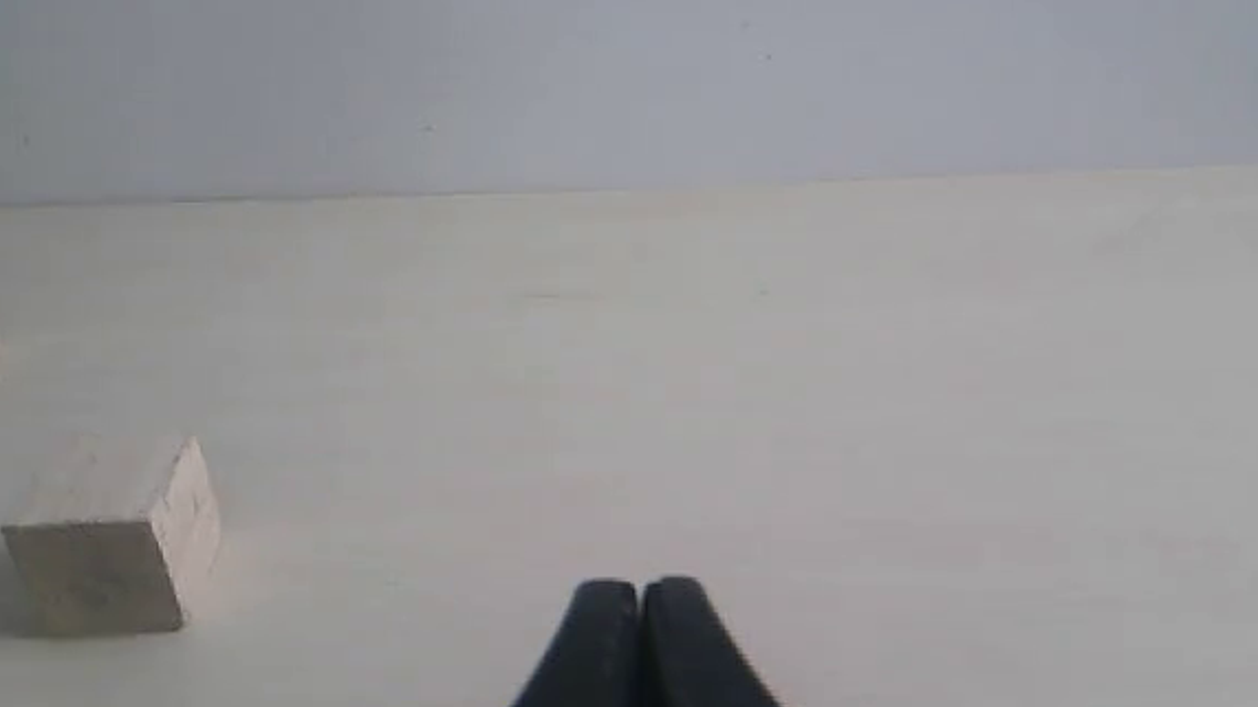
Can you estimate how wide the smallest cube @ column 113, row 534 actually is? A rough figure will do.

7 cm.

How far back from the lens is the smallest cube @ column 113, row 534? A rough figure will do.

36 cm.

